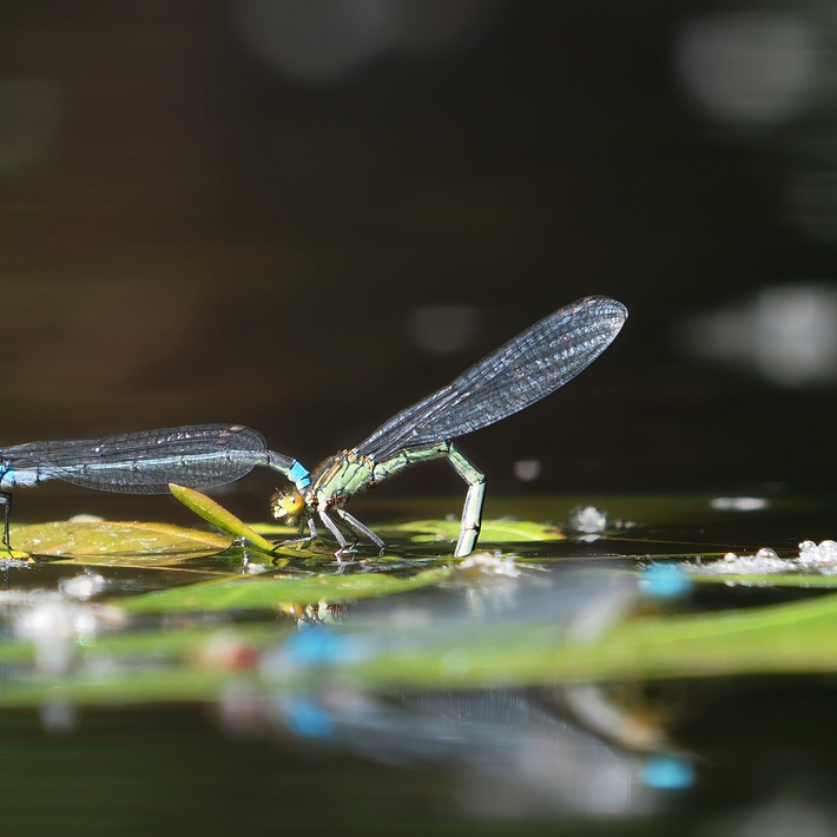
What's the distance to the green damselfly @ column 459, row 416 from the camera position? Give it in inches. About 8.4in.
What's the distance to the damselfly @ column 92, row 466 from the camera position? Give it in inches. About 8.1in.
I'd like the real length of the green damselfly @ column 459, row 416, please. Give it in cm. It's about 3.2cm long.
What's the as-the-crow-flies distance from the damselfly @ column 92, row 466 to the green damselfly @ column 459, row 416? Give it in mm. That's roughly 32mm.
